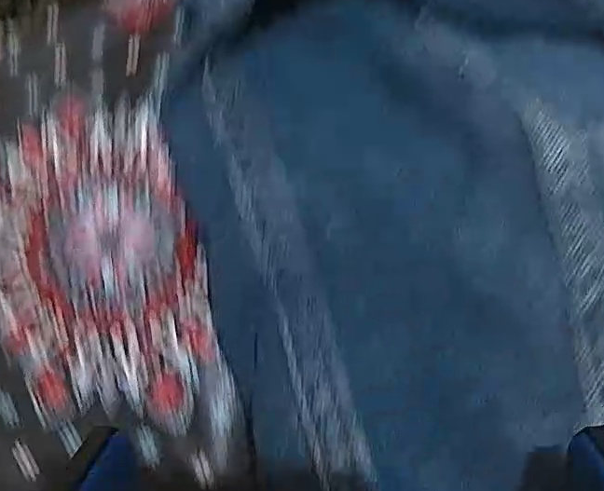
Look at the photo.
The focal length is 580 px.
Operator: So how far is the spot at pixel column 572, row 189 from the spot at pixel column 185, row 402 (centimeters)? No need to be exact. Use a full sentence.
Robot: Going straight from the spot at pixel column 572, row 189 to the spot at pixel column 185, row 402 covers 12 cm.
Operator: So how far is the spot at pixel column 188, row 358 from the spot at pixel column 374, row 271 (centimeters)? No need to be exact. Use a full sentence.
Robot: Going straight from the spot at pixel column 188, row 358 to the spot at pixel column 374, row 271 covers 5 cm.
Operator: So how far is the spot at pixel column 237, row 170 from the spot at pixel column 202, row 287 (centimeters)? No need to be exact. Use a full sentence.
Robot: Going straight from the spot at pixel column 237, row 170 to the spot at pixel column 202, row 287 covers 3 cm.
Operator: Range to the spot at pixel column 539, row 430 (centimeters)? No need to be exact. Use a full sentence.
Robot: Relative to the camera, the spot at pixel column 539, row 430 sits at a depth of 11 cm.
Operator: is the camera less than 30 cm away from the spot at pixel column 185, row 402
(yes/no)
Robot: yes
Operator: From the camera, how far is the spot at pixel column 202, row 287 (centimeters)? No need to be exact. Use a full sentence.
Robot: Seen from the camera, the spot at pixel column 202, row 287 lies at a depth of 15 cm.
